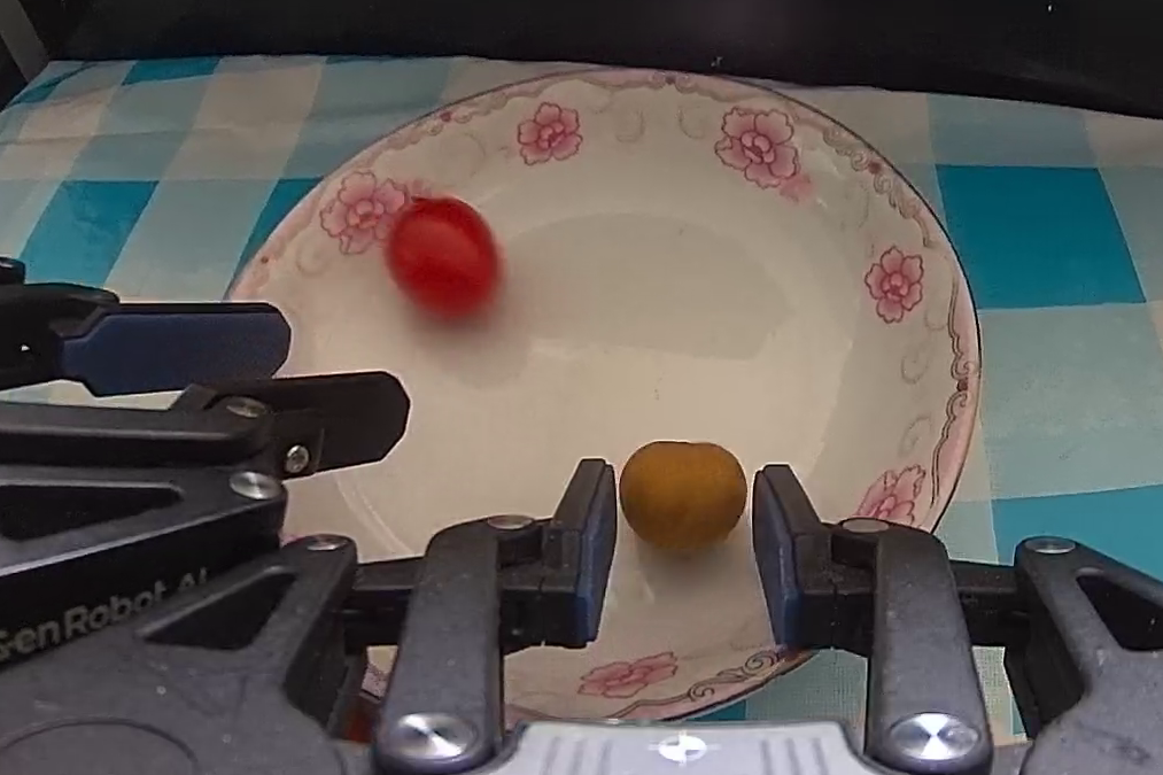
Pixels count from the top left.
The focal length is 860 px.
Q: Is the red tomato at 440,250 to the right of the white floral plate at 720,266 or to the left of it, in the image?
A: left
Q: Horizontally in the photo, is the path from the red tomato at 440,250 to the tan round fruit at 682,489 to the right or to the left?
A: right
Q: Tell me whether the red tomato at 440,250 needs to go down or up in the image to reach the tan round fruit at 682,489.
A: down
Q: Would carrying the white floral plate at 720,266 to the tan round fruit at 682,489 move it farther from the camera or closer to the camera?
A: closer
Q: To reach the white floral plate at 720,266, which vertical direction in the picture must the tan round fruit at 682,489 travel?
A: up
